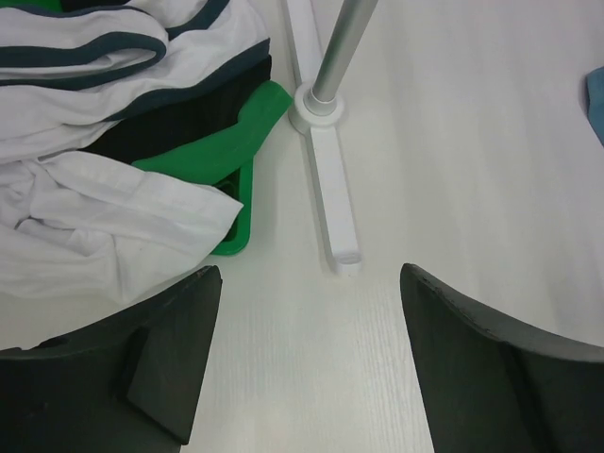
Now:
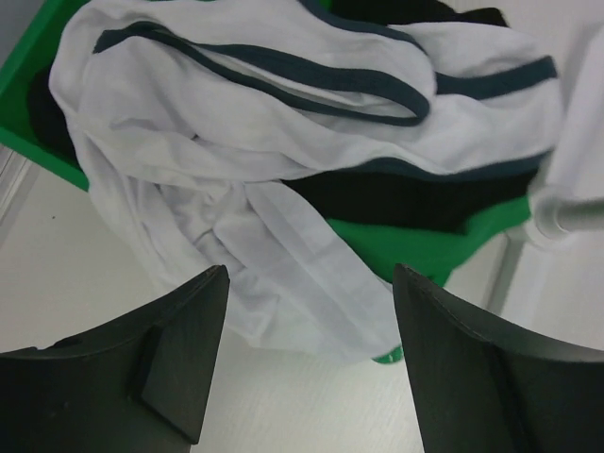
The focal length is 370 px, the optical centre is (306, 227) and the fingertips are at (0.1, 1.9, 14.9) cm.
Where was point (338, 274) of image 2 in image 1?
[154, 194]
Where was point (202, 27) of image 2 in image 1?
out of view
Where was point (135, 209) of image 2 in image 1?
out of view
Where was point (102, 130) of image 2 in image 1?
out of view
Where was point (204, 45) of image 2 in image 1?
out of view
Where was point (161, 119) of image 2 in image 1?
out of view
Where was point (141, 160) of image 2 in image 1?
out of view
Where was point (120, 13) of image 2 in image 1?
out of view
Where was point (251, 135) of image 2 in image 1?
[26, 119]
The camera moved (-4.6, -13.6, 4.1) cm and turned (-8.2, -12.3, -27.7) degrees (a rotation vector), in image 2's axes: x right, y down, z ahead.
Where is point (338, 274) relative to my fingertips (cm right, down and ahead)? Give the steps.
Match in image 1: (154, 194)
Lens distortion: small
With the camera's turn undone = (154, 194) rotated by (8.2, 12.3, 27.7) degrees = (278, 97)
Shift in y = 97 - 274 = -177 px
Pixels from centre = 97 - 227 = -130 px
Depth = (focal length * move down - pixels from centre * move ahead) / shift = (370 * (-13.6) - (-130) * 4.1) / (-177) = (-5032 - (-533)) / (-177) = -4499 / (-177) = 25.4 cm
Right of the camera = (x - centre x) * depth / focal length = (338 - 306) * 25.4 / 370 = 2.2 cm
Down from the camera = (y - centre y) * depth / focal length = (274 - 227) * 25.4 / 370 = 3.2 cm
From the fingertips = (right, down, depth) - fingertips = (2.2, 3.2, 25.4) - (0.1, 1.9, 14.9) = (2.1, 1.3, 10.5) cm
Between the fingers? no
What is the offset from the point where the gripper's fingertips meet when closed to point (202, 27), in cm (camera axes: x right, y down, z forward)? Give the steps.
Match in image 1: out of view, so can't triangulate
Estimated depth ≈ 23.7 cm
Right of the camera ≈ -6.8 cm
Down from the camera ≈ -12.9 cm
From the fingertips = (right, down, depth) - fingertips = (-6.8, -12.9, 23.7) - (0.1, 1.9, 14.9) = (-6.9, -14.8, 8.8) cm
Between the fingers? no
